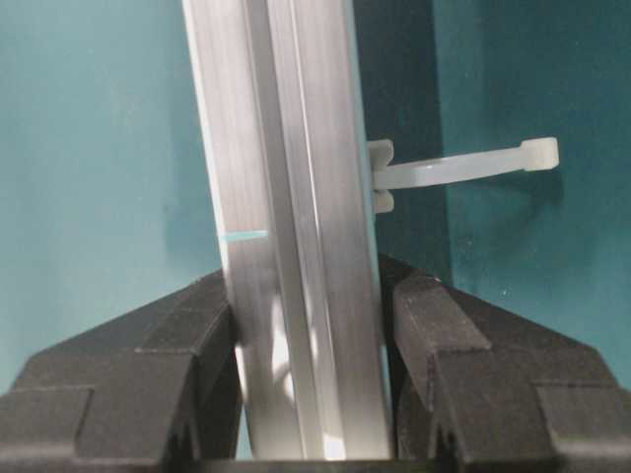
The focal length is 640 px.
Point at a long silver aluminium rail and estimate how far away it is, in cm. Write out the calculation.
Pixel: (274, 61)
Opposite edges: (219, 236), (371, 219)
Apparent size = sqrt((371 - 219)**2 + (236 - 219)**2) = 153 px
Actual size ~ 2.7 cm
Distance from the camera = focal length * actual size / apparent size = 640 * 2.7 / 153 = 11.3 cm
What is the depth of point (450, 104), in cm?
14.6
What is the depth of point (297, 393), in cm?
11.7
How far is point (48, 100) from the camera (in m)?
0.154
